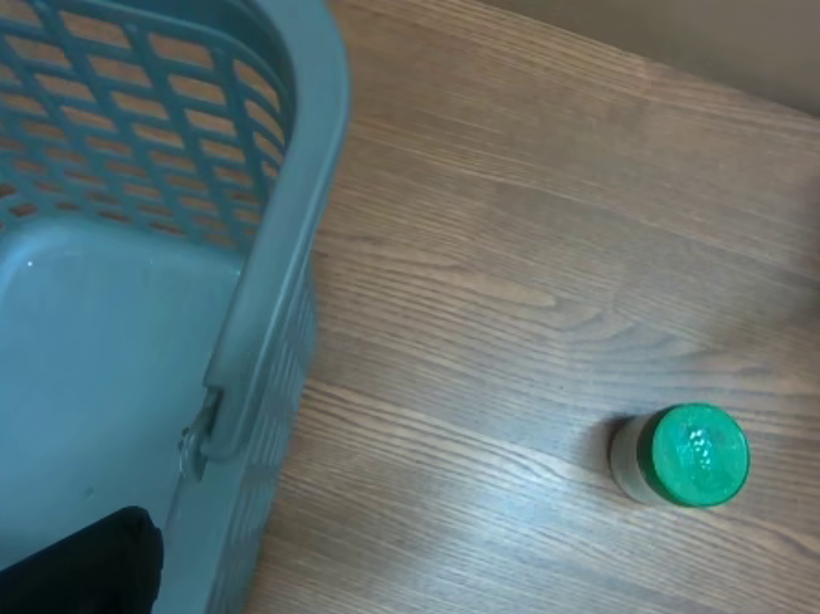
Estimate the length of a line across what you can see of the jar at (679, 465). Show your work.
Physical size ≈ 6.1 cm
Edges: (679, 405), (679, 504)
Size in pixels = 504 - 405 = 99 px
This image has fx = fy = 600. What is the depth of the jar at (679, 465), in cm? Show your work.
Distance = focal length · physical size / size in pixels = 600 · 6.1 / 99 = 37.0 cm
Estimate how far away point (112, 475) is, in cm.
38.8
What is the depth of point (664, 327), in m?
0.486
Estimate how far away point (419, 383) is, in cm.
45.3
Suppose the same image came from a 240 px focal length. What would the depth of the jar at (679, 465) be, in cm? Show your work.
Distance = focal length · physical size / size in pixels = 240 · 6.1 / 99 = 14.8 cm
